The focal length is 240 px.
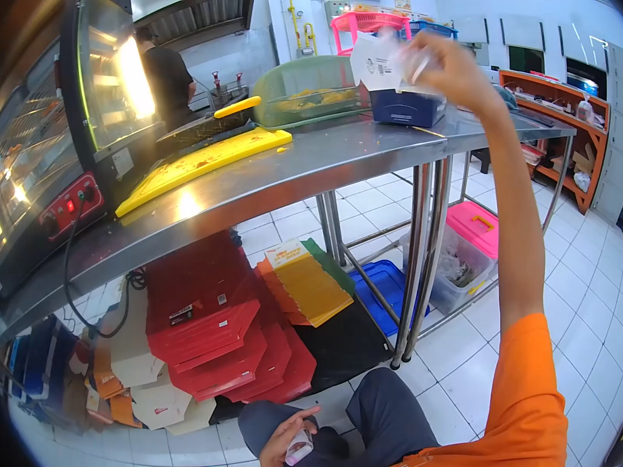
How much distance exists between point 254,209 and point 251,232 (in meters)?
1.570

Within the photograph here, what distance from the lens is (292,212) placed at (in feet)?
6.190

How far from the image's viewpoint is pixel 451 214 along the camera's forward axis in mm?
1084

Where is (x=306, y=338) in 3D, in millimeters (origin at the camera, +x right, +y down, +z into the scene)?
(-22, 397, 848)

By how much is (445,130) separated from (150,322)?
74.0cm

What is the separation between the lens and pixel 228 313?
0.439m

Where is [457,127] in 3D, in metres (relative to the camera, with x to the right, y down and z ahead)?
(0.262, -0.196, 0.343)

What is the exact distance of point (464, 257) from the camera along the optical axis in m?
0.981

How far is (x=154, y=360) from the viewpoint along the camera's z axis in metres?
0.482

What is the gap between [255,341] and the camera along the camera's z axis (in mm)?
509

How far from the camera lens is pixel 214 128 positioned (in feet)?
1.676

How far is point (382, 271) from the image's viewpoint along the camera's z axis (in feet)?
4.028

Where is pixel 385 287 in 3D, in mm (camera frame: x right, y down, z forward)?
(382, 280, 1177)

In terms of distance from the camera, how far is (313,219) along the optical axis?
6.019 feet

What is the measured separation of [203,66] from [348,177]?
2637 millimetres
